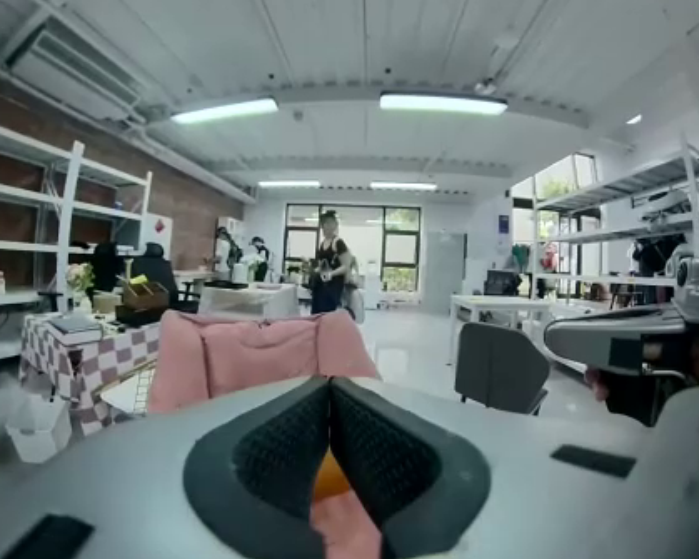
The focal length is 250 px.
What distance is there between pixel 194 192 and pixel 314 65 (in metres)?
3.257

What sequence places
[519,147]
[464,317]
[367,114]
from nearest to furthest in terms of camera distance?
[367,114] → [519,147] → [464,317]

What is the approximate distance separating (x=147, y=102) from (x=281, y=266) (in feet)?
11.950

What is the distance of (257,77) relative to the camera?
1928mm

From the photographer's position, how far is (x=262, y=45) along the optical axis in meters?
1.523

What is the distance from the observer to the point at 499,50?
53.36 inches

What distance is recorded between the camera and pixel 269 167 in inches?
160.86

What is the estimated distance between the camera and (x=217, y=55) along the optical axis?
1.556 metres

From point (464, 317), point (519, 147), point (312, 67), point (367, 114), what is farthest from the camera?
point (464, 317)

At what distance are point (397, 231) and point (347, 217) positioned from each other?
107.0 centimetres

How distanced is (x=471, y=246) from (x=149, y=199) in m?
6.018

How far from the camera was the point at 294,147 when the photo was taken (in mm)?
3694

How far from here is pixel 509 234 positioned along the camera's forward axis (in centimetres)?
519.2

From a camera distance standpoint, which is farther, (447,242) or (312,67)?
(447,242)

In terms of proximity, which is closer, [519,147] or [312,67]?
[312,67]

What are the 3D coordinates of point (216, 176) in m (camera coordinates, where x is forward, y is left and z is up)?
(3.943, 2.401, 1.848)

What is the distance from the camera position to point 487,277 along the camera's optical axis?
215.64 inches

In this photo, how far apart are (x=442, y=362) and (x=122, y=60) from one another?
4.461 m

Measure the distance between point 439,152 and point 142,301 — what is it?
4.235 metres

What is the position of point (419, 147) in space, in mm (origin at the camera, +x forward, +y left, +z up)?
(3557, -1119, 2015)

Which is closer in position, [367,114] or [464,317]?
[367,114]

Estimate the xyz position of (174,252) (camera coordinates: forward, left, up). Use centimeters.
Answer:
(359.3, 288.4, 39.2)

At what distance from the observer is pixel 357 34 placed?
1460 mm
